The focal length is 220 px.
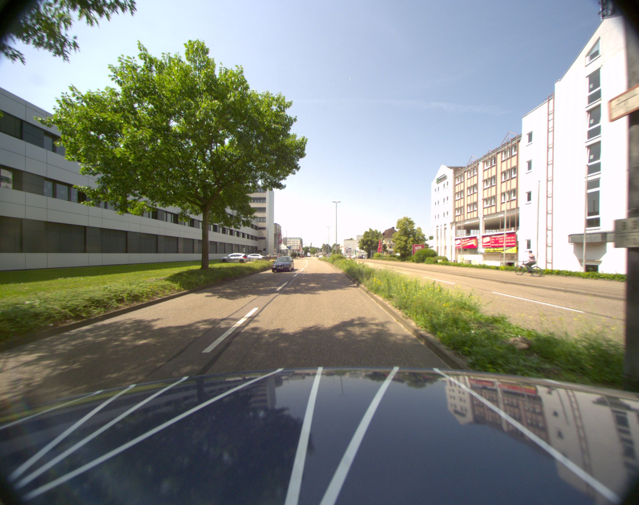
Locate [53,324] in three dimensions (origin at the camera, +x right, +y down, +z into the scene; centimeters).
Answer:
(-569, 148, 477)

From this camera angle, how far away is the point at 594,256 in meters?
17.9

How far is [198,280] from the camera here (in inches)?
429

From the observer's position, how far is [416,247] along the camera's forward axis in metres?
40.0

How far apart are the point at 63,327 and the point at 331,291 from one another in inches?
303

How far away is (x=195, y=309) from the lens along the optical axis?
707cm

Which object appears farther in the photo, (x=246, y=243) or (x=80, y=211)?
(x=246, y=243)

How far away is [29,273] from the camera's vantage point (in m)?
13.6

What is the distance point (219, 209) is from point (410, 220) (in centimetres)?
3893

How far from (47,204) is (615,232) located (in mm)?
40909

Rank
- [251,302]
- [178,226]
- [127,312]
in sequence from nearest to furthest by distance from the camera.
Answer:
1. [127,312]
2. [251,302]
3. [178,226]

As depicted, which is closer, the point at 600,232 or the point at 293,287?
the point at 293,287

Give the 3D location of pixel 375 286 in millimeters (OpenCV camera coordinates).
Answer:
(1872, 1099, 7733)

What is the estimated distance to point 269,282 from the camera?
13183mm

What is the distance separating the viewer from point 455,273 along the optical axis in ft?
62.5

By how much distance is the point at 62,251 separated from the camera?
55.5ft

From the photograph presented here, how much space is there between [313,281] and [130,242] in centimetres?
2143

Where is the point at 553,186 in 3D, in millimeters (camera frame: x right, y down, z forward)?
(21802, -6410, 21041)

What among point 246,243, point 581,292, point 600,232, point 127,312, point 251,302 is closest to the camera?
point 127,312

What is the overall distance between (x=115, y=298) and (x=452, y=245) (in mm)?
48005

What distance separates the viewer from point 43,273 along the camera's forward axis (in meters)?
13.7

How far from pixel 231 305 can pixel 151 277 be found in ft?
32.7

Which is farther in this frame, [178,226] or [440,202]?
[440,202]
